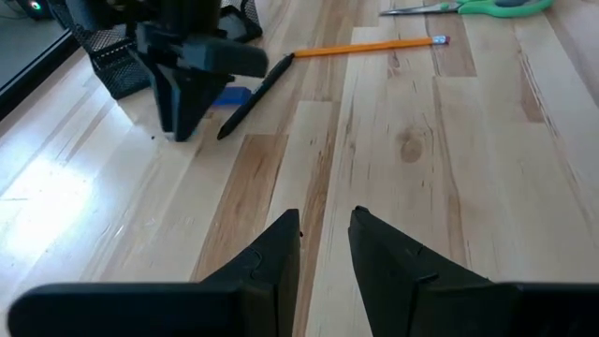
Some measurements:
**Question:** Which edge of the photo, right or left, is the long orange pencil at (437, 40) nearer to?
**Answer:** Right.

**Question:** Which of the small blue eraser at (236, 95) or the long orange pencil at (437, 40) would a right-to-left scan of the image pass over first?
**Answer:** The long orange pencil.

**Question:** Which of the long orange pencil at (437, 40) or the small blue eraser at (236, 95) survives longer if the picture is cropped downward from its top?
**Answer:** The small blue eraser.

